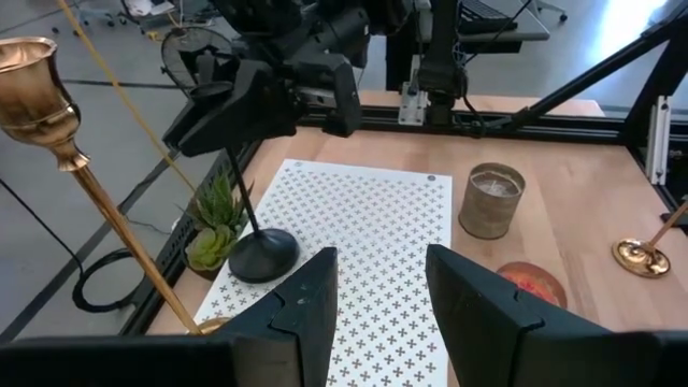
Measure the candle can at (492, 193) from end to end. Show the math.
Actual size ≈ 11.1 cm
Endpoints: (478, 236), (502, 165)
Size in the image = √((502 − 478)² + (236 − 165)²) = 75 px
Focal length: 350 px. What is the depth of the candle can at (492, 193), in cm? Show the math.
Distance = focal length × actual size ÷ size in the image = 350 × 11.1 ÷ 75 = 51.8 cm
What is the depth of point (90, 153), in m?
2.221
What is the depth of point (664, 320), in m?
0.418
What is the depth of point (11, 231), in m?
1.784
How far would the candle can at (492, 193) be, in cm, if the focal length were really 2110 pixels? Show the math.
Distance = focal length × actual size ÷ size in the image = 2110 × 11.1 ÷ 75 = 312.3 cm
